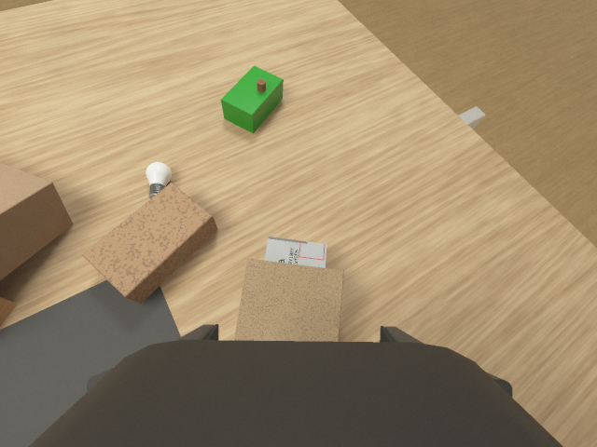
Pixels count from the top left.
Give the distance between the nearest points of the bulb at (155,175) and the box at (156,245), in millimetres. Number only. 6
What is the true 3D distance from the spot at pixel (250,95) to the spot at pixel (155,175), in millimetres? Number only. 123
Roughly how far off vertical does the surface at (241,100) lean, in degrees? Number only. 90
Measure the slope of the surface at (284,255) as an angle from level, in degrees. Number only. 0
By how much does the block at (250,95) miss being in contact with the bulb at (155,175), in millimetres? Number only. 84
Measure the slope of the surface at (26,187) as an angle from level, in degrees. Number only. 20
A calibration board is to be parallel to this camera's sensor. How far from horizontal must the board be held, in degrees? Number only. 25
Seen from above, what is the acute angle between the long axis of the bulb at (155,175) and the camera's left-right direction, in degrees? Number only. 85
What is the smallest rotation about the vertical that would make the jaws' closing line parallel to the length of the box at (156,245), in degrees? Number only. 52
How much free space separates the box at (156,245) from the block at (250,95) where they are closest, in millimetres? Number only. 102
